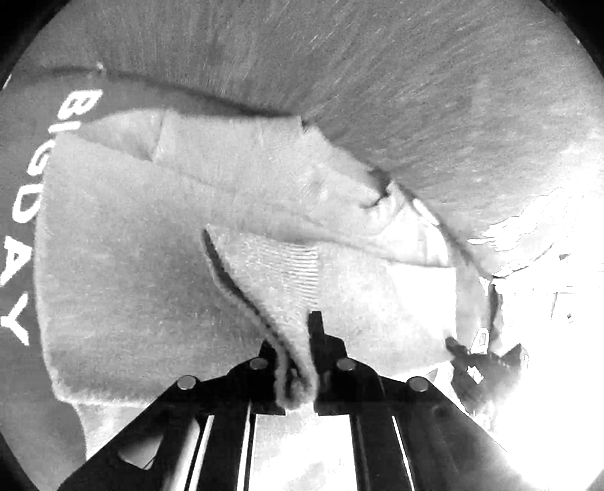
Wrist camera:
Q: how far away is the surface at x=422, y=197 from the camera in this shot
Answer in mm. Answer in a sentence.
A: The depth of the surface at x=422, y=197 is 286 millimeters.
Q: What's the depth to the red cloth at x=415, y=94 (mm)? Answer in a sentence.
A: The red cloth at x=415, y=94 is at a depth of 133 millimeters.
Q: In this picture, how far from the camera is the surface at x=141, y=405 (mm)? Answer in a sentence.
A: The camera is separated from the surface at x=141, y=405 by 96 millimeters.
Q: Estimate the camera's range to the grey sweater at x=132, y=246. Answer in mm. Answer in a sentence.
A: The grey sweater at x=132, y=246 has a depth from the camera of 114 millimeters.
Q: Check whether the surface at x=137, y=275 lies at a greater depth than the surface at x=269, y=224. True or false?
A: false
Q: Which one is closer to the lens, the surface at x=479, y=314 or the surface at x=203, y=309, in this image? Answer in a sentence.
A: Of the surface at x=479, y=314 and the surface at x=203, y=309, nearest the camera position is the surface at x=203, y=309.
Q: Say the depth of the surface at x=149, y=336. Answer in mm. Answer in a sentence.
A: Looking through the camera, the surface at x=149, y=336 is about 115 millimeters away.
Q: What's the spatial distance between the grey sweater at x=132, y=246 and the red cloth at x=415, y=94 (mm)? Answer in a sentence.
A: The grey sweater at x=132, y=246 and the red cloth at x=415, y=94 sit about 225 millimeters from each other.
